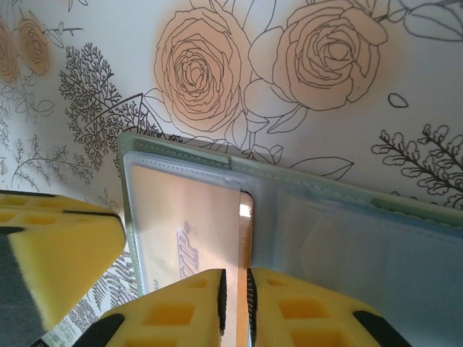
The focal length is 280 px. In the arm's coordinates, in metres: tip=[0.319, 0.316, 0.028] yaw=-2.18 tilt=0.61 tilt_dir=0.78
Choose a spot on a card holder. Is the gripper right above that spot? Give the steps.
Card holder: at (386, 251)
Where the gripper would land: (253, 263)
Offset right in the picture ≈ 0.041 m
Offset up in the picture ≈ 0.019 m
Picture right, in the arm's axes = (cos(yaw), sin(yaw)) = (cos(-2.18), sin(-2.18)) = (-0.572, -0.820)
Picture up, in the arm's axes = (-sin(yaw), cos(yaw)) = (0.820, -0.572)
Move = offset right × picture right + offset up × picture up = 0.041 × (-0.572, -0.820) + 0.019 × (0.820, -0.572) = (-0.008, -0.044) m
Target = tip + move = (0.319, 0.316) + (-0.008, -0.044) = (0.311, 0.272) m
Length of the move = √((-0.008)² + (-0.044)²) = 0.045 m
Lined up (within 0.02 m)? 0.045 ≥ 0.02, so no
